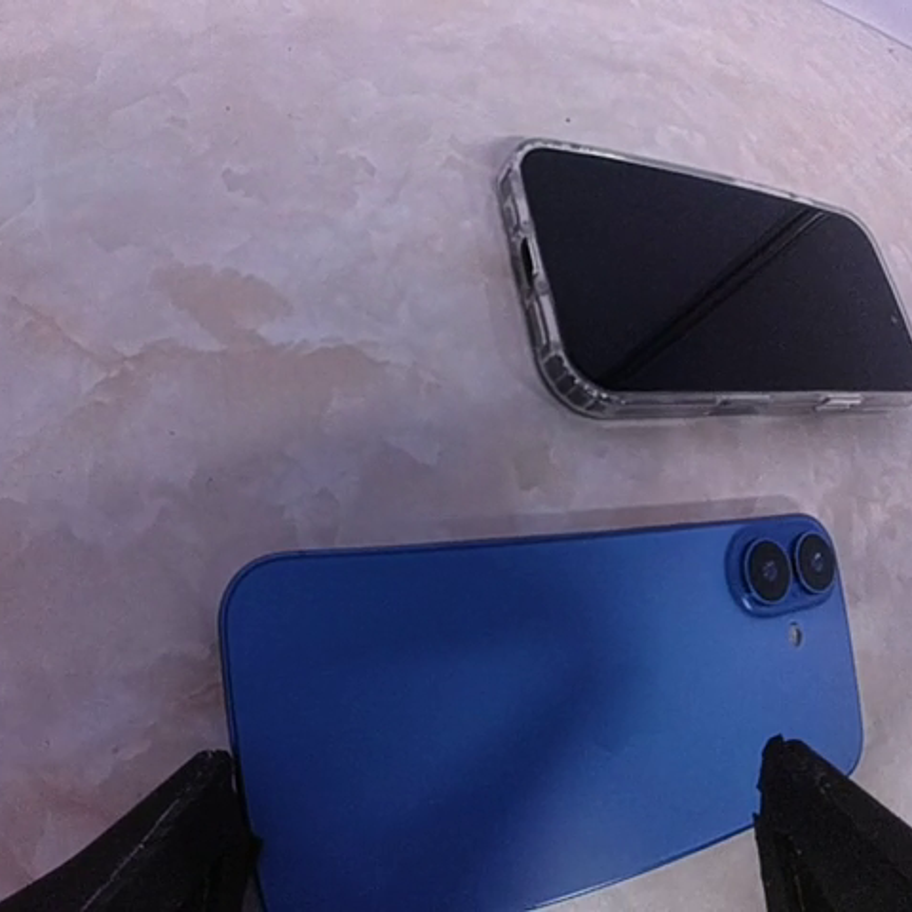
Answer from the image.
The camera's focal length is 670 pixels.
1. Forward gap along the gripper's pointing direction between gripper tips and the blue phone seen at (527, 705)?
Roughly 0.02 metres.
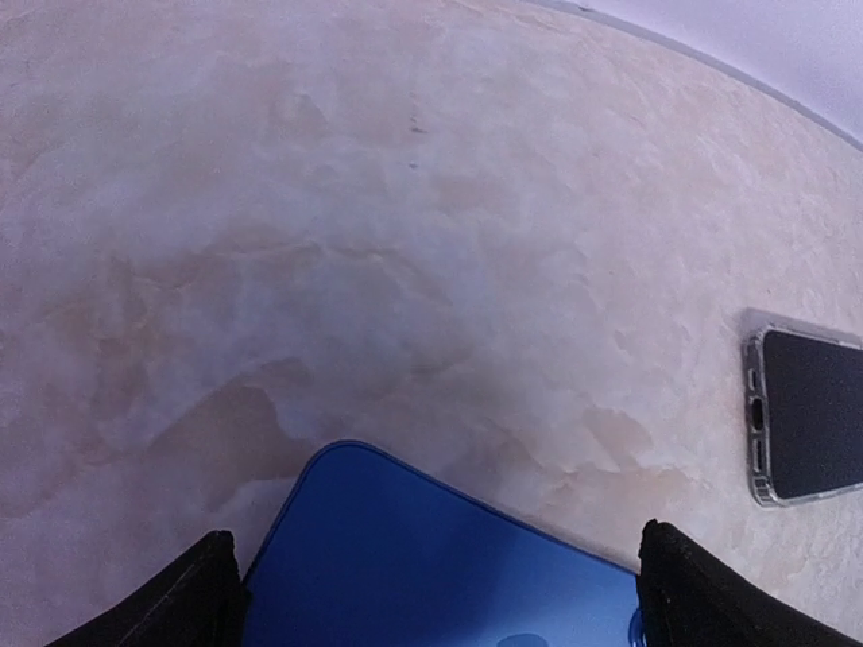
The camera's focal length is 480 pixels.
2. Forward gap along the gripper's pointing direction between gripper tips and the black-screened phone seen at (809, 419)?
Roughly 0.06 metres.
